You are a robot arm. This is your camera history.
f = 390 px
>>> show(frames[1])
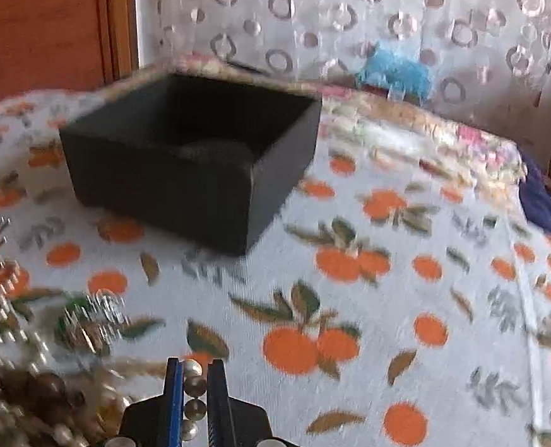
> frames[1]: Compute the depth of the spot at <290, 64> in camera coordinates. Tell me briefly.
Around 204.5 centimeters.
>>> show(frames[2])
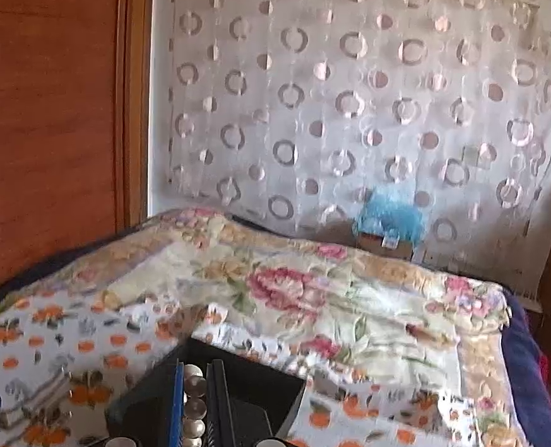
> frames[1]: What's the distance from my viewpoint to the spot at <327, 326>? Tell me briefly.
It's roughly 18.2 centimeters from the lens.
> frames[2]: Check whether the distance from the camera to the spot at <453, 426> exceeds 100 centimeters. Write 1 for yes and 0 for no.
0
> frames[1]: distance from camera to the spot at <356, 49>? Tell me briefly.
190.4 centimeters or so.
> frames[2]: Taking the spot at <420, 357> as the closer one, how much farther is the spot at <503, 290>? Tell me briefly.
Approximately 37.2 centimeters.
